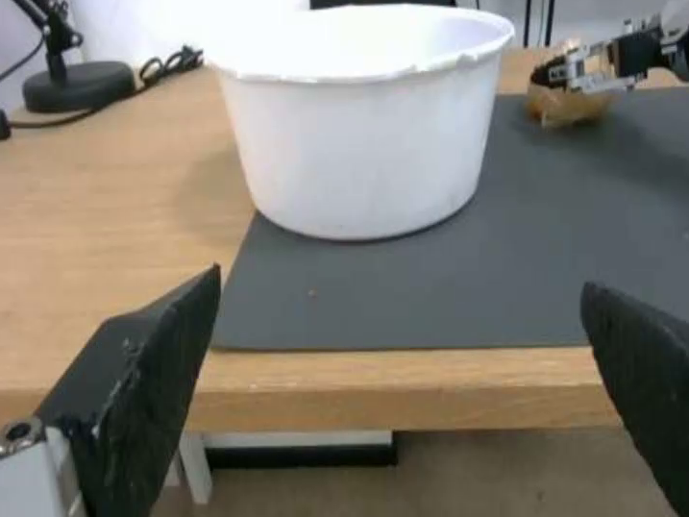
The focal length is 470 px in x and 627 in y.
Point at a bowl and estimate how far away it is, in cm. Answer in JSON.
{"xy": [364, 123], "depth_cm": 28.3}
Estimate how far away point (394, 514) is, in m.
1.096
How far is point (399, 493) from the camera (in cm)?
113.8
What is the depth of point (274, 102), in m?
0.287
